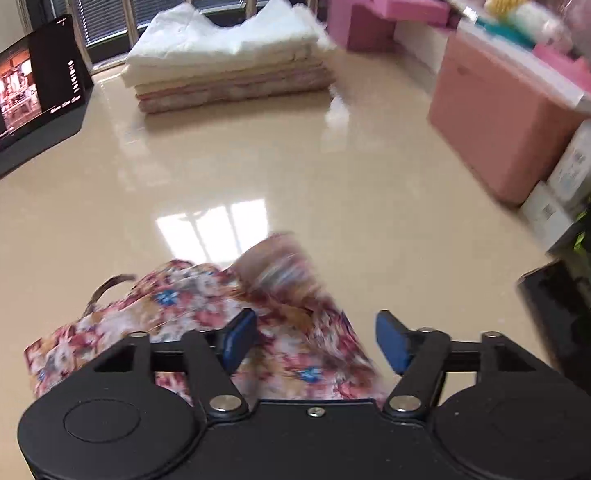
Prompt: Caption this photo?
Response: A gripper hovers over a floral cloth on a shiny cream table, with a folded stack of fabric behind it.

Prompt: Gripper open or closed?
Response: Open

Prompt: Looking at this photo, what's the depth of the point at 570,331? Roughly is fine. Spell it out.
Response: seventeen centimetres

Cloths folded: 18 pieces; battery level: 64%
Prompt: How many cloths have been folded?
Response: 18 pieces

Prompt: How far into the scene is the point at 159,47, counting from the camera? Roughly is fine. Spell it out.
Response: thirty centimetres

Prompt: What's the distance from my viewpoint to the glossy beige table at 308,167? Roughly is fine. Spell it out.
Response: twenty-nine centimetres

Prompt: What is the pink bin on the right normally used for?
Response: It is normally used for storing or holding small items.

